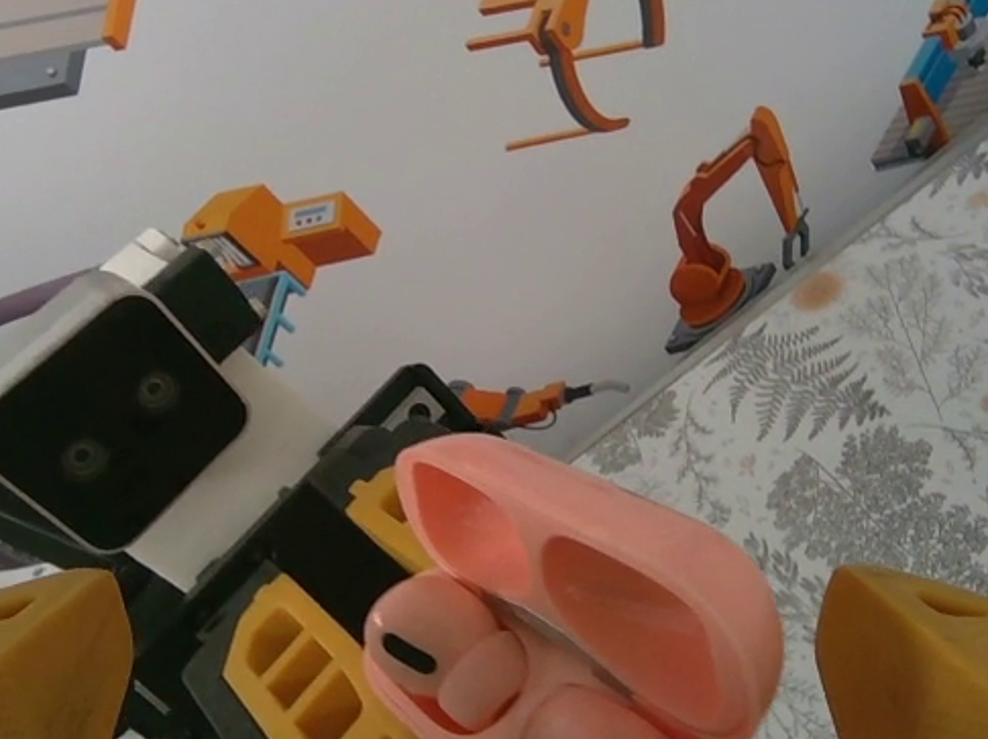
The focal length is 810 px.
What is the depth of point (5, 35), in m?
0.515
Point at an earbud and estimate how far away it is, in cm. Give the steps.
Pixel: (436, 642)
Edges: (388, 591), (504, 708)
Span in pixels = √((504 - 388)² + (708 - 591)²) = 165 px
Real span ≈ 2.1 cm
Distance = focal length × real span / span in pixels = 810 × 2.1 / 165 = 10.3 cm
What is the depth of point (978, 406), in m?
0.495
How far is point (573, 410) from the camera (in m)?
0.764
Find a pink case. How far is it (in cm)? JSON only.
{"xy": [707, 601], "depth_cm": 7.7}
